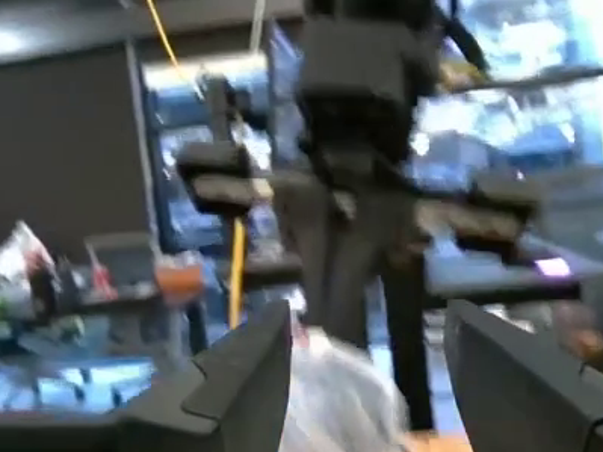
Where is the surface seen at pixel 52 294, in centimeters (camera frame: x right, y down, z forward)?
(-100.0, 27.4, 196.9)

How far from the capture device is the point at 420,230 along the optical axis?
24.3 cm

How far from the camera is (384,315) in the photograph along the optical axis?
95.1cm

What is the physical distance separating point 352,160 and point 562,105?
3777mm

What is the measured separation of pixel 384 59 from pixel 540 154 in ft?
12.146

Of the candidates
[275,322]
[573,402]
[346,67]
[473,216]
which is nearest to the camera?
[573,402]

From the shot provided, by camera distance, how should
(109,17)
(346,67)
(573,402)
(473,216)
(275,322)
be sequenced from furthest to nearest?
(109,17) > (473,216) > (346,67) > (275,322) > (573,402)

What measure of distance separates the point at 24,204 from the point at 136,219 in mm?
794

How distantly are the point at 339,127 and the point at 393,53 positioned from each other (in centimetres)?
4.2

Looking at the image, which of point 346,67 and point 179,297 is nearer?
point 346,67

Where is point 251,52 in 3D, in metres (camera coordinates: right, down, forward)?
(-0.329, -1.153, 3.278)

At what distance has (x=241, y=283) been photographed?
3.331 ft

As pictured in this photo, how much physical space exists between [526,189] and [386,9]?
0.109 m

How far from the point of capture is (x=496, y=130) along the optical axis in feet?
11.521

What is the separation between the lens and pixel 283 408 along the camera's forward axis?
0.091 metres

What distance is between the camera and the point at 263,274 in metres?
1.022

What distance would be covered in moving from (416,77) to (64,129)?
3641 millimetres

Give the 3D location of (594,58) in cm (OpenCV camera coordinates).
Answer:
(206.4, -117.9, 338.9)

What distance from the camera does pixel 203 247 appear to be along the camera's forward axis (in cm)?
338.2

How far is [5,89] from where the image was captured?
3.392 meters

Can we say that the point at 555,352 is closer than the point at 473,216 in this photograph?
Yes

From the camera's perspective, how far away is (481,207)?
23.4cm
